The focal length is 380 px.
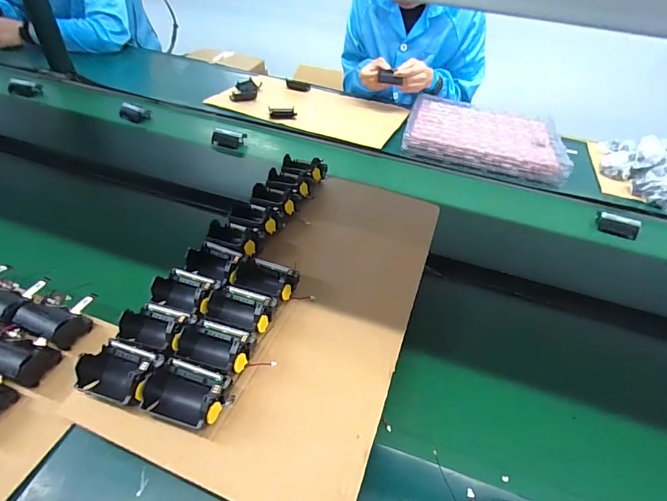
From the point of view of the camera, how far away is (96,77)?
104.6 centimetres

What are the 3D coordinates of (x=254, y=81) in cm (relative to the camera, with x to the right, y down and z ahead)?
(-22.9, -48.8, 109.1)

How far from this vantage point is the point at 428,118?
94.5cm

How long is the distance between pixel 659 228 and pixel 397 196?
63.4 cm

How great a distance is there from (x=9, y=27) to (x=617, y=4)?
4.782 feet

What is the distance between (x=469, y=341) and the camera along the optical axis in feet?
1.693

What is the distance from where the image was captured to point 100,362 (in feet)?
1.263

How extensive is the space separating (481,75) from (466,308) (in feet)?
2.981

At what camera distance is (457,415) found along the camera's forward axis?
0.452m

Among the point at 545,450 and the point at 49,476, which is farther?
the point at 545,450

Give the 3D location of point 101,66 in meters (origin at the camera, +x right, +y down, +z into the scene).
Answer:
(-0.692, -0.550, 1.124)

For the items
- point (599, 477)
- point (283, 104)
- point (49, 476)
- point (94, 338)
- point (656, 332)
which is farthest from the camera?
point (283, 104)

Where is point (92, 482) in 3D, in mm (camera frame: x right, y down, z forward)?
(-237, 228, 370)

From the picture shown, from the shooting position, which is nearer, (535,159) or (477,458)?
(477,458)

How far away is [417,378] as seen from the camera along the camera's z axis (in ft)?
1.561

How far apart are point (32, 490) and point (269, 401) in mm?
236

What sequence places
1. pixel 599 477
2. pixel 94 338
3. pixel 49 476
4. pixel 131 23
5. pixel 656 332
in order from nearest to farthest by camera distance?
pixel 49 476 < pixel 599 477 < pixel 94 338 < pixel 656 332 < pixel 131 23

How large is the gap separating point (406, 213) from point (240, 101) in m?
0.622

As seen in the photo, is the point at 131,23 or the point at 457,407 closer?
the point at 457,407

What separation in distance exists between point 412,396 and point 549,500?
0.550 ft

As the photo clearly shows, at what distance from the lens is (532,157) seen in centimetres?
83.7

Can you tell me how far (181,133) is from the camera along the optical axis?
883mm

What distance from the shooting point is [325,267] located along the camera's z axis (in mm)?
540
